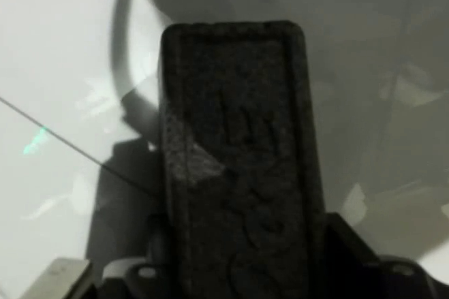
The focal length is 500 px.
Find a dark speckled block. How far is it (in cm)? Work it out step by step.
Position in the image: (240, 150)
Opposite edges: (166, 196), (319, 179)
Span in the image = sqrt((319 - 166)^2 + (196 - 179)^2) = 154 px
True span: about 4.7 cm
Depth = focal length * true span / span in the image = 500 * 4.7 / 154 = 15.3 cm
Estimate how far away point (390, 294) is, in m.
0.113
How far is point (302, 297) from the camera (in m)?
0.143
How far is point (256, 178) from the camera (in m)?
0.151
